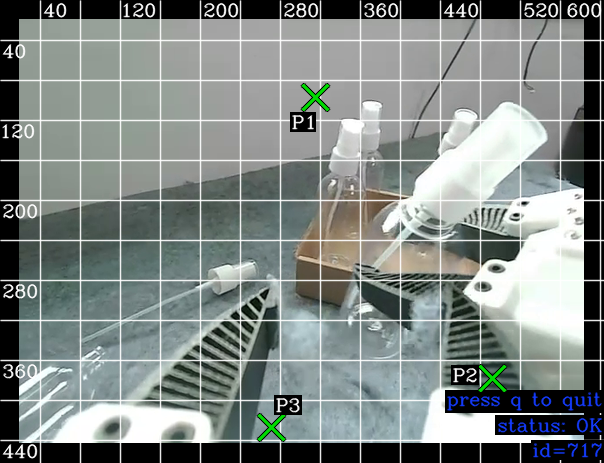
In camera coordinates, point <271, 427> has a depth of 25.0 cm.
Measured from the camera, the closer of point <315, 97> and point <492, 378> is point <492, 378>.
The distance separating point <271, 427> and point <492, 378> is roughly 20.1 cm.
